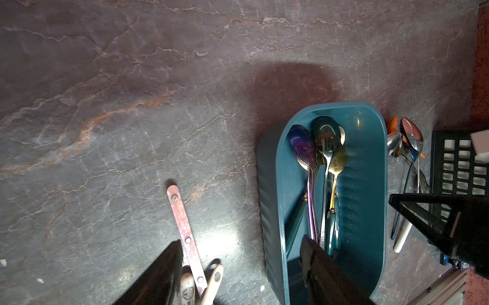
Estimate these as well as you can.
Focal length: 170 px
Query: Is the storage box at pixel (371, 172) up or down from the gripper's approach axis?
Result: It's down in the gripper's frame.
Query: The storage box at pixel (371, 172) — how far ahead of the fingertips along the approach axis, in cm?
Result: It's 13.0 centimetres.
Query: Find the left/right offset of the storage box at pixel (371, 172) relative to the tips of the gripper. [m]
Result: 0.172 metres right, approximately.
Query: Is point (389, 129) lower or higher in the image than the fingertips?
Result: In the image, point (389, 129) appears higher than the fingertips.
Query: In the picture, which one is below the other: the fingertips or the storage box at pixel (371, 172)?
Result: The fingertips appear below the storage box at pixel (371, 172) in the picture.
